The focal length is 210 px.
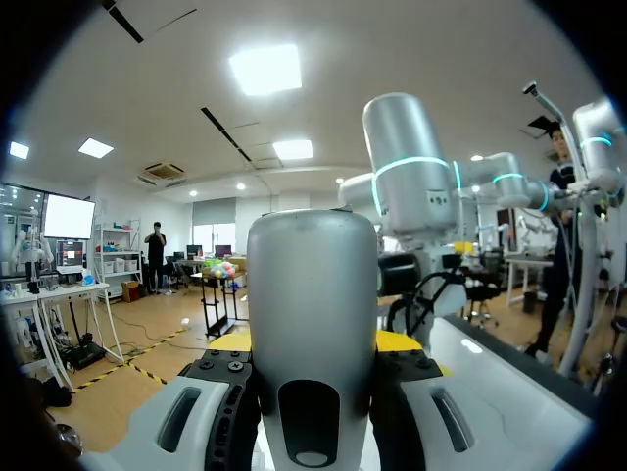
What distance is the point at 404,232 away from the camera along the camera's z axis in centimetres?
20.6

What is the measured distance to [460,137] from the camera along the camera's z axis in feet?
7.80

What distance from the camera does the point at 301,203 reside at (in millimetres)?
5231

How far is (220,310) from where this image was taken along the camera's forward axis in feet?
9.23

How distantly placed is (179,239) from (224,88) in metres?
4.60

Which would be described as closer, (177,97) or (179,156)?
(177,97)

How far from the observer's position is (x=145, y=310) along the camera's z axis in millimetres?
2442

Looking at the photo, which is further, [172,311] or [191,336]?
[172,311]

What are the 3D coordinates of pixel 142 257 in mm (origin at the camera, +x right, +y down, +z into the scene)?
(-4120, 345, 3569)

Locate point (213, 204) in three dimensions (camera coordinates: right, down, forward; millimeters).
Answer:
(-2846, -1036, 5050)

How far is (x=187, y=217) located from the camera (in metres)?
5.09

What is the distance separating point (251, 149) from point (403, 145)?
3.40 metres

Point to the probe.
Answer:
(312,295)

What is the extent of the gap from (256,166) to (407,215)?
13.492 ft

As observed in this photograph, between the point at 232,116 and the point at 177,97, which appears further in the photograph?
the point at 232,116

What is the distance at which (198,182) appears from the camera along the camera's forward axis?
3919mm

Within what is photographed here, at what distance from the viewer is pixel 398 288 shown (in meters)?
0.20

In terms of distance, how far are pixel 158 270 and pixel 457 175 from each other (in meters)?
5.26
